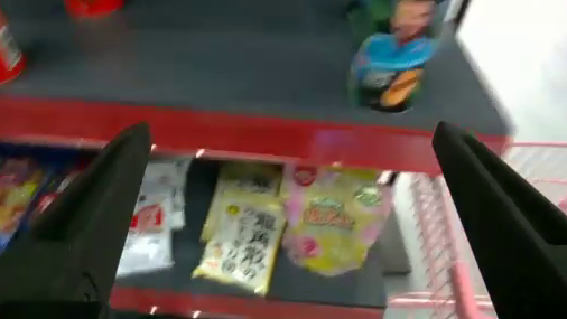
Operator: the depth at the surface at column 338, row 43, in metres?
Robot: 0.419 metres.
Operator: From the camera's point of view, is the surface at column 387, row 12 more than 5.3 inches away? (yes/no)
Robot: Yes.
